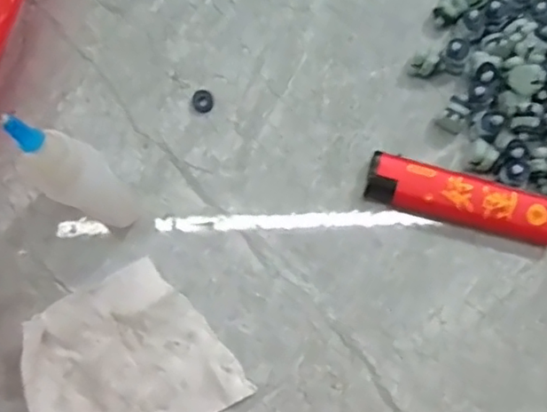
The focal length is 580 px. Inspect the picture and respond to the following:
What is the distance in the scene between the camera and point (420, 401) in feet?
0.721

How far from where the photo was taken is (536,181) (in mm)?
234

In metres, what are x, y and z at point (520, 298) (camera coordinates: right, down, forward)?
(0.098, 0.037, 0.228)

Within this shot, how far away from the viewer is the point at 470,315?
226 millimetres

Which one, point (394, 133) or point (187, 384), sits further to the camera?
point (394, 133)

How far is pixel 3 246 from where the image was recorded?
0.759ft

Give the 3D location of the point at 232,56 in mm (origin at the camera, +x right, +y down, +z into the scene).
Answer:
(-17, -63, 248)

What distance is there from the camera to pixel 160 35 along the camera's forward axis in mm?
248

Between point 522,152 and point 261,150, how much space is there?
103 mm

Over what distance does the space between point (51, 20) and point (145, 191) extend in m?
0.084

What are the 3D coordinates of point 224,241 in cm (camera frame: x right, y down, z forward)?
(-1.9, 1.4, 22.9)

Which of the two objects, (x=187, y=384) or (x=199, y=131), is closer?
(x=187, y=384)

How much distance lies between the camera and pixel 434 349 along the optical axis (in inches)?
8.80

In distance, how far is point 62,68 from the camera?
0.801 feet

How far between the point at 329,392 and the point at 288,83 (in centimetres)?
12.5

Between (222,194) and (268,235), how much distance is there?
0.082 ft

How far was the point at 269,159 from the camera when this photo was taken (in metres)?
0.239

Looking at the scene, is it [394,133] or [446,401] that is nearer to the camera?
[446,401]

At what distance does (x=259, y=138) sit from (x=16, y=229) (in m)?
0.103

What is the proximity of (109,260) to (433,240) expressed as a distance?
12.8 cm

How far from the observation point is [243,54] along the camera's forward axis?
24.8cm
